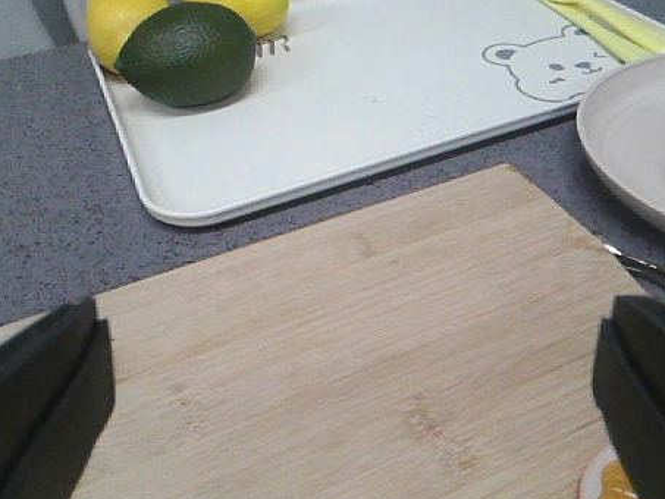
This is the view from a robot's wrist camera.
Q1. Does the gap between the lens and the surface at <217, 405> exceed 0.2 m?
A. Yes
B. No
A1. A

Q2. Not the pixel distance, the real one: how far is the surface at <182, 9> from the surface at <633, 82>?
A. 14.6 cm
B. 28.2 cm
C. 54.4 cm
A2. B

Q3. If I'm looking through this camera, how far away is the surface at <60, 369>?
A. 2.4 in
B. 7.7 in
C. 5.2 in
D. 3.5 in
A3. D

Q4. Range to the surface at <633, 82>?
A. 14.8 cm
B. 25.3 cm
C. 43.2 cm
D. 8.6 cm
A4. C

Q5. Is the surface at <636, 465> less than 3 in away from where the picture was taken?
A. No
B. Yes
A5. A

